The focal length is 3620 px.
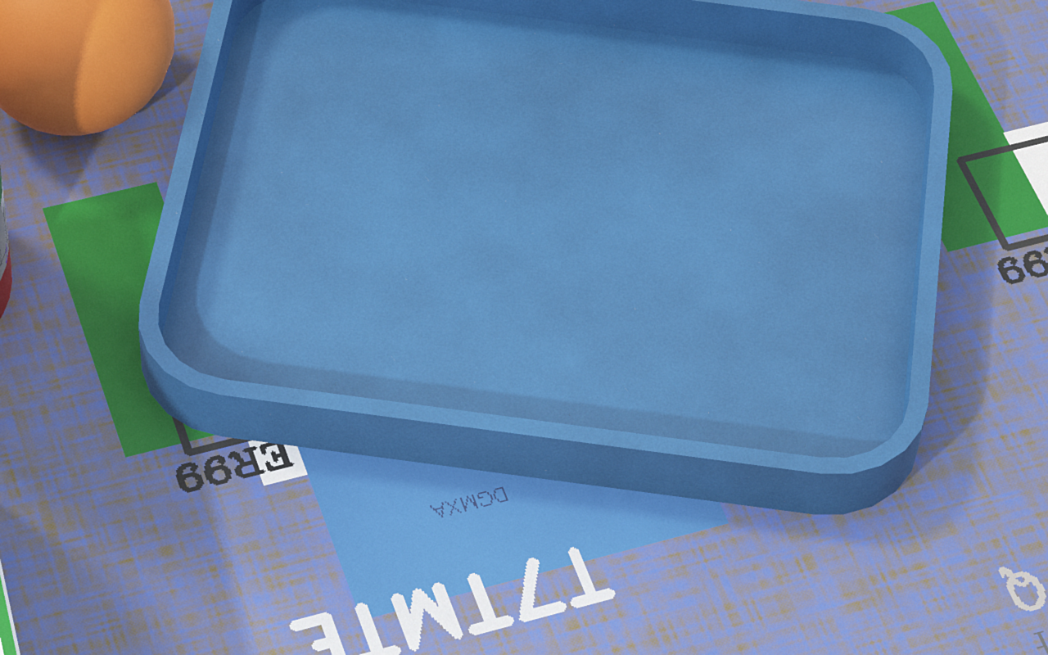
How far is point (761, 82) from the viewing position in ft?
3.56

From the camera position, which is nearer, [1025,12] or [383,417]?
[383,417]

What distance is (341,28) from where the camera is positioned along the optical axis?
1.09 metres

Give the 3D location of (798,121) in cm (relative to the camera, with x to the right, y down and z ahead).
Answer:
(8.2, -6.1, 107.7)

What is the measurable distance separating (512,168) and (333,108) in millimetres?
57

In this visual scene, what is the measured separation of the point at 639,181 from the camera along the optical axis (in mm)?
1060

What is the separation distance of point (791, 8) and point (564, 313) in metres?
0.12

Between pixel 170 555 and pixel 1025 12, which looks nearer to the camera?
pixel 170 555

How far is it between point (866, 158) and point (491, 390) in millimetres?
141

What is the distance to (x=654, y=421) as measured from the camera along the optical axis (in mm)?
1008

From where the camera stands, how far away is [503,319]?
3.371ft

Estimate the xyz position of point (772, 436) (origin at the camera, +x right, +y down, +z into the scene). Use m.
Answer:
(0.069, 0.030, 1.007)

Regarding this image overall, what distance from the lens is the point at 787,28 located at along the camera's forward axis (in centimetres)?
108.6

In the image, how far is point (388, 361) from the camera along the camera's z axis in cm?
101.7

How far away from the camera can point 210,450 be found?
3.280ft

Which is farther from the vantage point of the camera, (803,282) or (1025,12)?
(1025,12)

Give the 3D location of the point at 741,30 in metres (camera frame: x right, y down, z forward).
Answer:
(0.065, -0.089, 1.089)

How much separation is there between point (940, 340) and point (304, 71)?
0.21 m

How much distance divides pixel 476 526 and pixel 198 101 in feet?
0.52

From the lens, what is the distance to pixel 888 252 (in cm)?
104.8

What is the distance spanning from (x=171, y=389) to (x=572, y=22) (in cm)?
18.6
